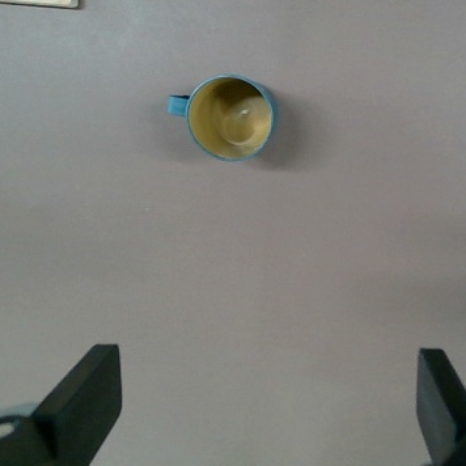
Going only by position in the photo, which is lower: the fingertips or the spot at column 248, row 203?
the fingertips
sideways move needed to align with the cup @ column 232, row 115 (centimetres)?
left 6.9cm
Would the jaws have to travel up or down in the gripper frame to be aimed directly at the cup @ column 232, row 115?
up
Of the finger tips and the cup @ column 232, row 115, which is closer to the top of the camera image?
the cup @ column 232, row 115
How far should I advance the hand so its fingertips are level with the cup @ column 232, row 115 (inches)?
16.6in
